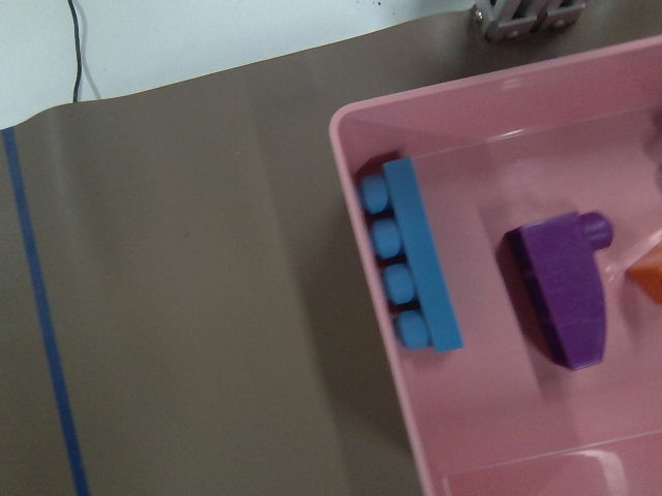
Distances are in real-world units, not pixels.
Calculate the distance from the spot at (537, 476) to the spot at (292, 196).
That's roughly 10.2 inches.
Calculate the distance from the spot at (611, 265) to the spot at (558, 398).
That's roughly 3.8 inches.
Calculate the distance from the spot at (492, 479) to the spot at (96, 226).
That's roughly 13.6 inches.
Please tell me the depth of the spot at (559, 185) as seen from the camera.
The depth is 13.0 inches.
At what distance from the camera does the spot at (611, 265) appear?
Looks like 12.8 inches.
